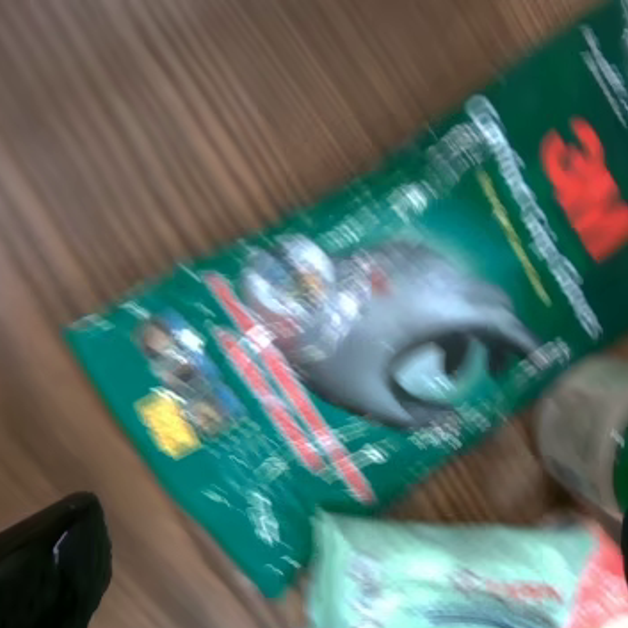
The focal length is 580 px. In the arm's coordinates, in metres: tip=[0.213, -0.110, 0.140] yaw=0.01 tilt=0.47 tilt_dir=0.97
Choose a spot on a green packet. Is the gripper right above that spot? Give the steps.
Green packet: pixel (330, 353)
Where the gripper would land: (272, 378)
Gap right in the picture ≈ 0.023 m
Gap up in the picture ≈ 0.010 m
Picture right, in the arm's axes = (cos(yaw), sin(yaw)) = (cos(0.01), sin(0.01)) = (1.000, 0.010)
Picture up, in the arm's axes = (-sin(yaw), cos(yaw)) = (-0.010, 1.000)
Move = gap right * picture right + gap up * picture up = 0.023 * (1.000, 0.010) + 0.010 * (-0.010, 1.000) = (0.023, 0.010) m
Goal = tip + move = (0.213, -0.110) + (0.023, 0.010) = (0.236, -0.100) m
Distance to move = sqrt(0.023^2 + 0.010^2) = 0.025 m
Lined up (within 0.02 m)? 0.025 >= 0.02, so no
